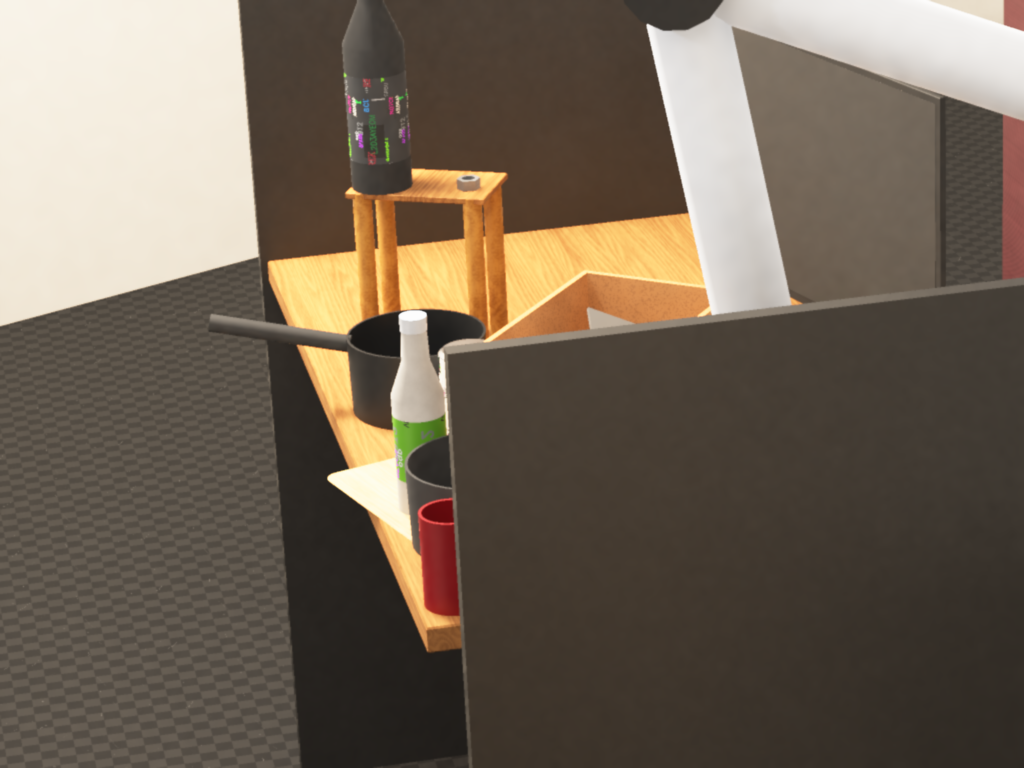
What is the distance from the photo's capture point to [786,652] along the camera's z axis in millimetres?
3281

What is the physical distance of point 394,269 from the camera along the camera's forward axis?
431.0cm

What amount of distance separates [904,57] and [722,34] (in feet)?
0.59

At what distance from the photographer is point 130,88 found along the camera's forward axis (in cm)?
681.5

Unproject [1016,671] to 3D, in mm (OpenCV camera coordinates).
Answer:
(500, 285, 3342)

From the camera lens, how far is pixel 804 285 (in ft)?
13.53

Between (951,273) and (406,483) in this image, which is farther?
(951,273)

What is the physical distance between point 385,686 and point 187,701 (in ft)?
1.38

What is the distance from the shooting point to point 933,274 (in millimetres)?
3865

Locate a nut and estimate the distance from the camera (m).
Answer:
(468, 183), 4.168 m

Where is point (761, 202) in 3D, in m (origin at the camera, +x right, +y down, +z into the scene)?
(0.252, -0.183, 3.402)

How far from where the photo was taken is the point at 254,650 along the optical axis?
533.5 cm

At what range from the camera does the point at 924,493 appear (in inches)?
127.98

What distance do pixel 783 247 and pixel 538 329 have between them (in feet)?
1.27

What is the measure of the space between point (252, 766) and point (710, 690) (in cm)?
180.7

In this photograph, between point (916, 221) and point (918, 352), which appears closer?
point (918, 352)

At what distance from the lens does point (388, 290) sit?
4318 millimetres

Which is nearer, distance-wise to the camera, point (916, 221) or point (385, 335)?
point (916, 221)
